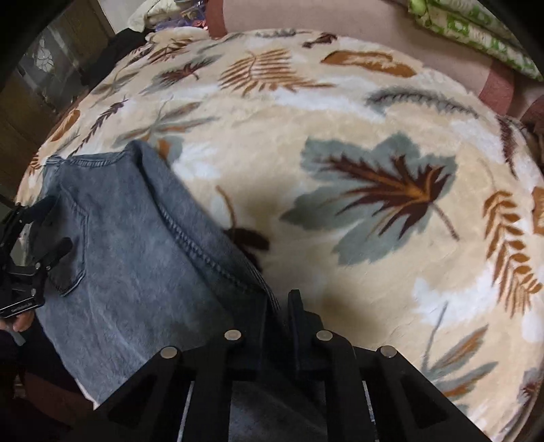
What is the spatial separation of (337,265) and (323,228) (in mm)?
27

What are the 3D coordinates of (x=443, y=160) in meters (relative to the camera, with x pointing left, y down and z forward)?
(-0.167, -0.078, 0.145)

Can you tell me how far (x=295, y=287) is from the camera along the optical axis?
13.2 centimetres

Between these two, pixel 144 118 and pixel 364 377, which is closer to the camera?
pixel 364 377

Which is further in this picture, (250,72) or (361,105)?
(250,72)

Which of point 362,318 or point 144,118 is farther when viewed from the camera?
point 144,118

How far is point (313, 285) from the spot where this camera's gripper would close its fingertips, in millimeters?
25

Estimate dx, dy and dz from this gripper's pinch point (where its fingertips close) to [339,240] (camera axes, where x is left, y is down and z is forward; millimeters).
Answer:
(-44, -36, 10)

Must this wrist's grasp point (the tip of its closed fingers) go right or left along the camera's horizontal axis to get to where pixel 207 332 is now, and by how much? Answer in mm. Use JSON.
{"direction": "left", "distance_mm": 42}

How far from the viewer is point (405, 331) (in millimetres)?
111

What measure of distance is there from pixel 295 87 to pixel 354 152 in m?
0.119

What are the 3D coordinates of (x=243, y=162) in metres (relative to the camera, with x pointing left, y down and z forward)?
(0.027, -0.067, 0.171)

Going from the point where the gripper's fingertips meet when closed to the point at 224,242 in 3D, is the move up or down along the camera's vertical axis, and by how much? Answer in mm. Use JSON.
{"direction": "up", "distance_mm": 34}

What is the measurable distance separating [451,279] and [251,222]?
164mm

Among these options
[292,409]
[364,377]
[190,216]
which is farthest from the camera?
[190,216]

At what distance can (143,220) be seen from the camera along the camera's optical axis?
147 mm

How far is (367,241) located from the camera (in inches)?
5.38

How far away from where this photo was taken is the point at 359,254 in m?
0.135

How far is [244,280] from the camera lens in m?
0.126

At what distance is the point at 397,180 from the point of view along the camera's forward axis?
14.8cm

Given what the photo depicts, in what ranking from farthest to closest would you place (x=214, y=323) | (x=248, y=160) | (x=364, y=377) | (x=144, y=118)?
(x=144, y=118)
(x=248, y=160)
(x=214, y=323)
(x=364, y=377)

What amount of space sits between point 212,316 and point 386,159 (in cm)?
18.2

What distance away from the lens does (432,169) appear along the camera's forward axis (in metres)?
0.145

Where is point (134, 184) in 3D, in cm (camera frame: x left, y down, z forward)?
(12.8, -5.0, 15.5)

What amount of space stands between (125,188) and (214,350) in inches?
6.86

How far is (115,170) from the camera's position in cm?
16.5

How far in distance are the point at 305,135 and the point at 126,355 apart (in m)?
0.237
